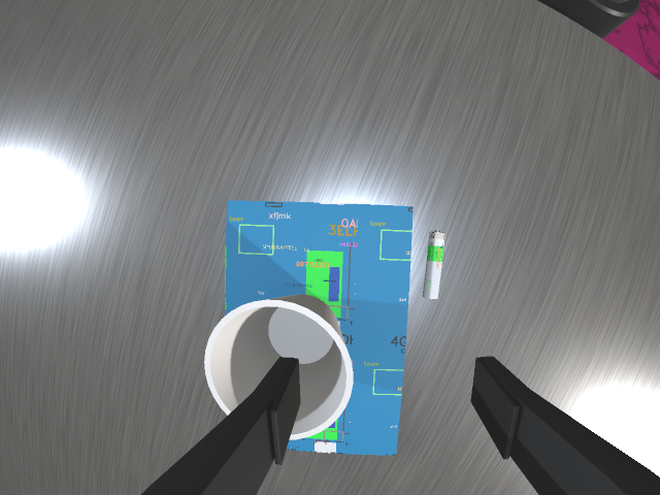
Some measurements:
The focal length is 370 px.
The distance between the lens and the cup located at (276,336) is 0.23 m.
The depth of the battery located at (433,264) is 0.23 m.
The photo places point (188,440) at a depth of 0.26 m.
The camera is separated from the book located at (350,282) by 0.23 m.
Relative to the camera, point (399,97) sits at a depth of 0.24 m.
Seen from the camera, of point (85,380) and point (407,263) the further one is point (85,380).
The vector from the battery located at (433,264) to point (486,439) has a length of 0.15 m.
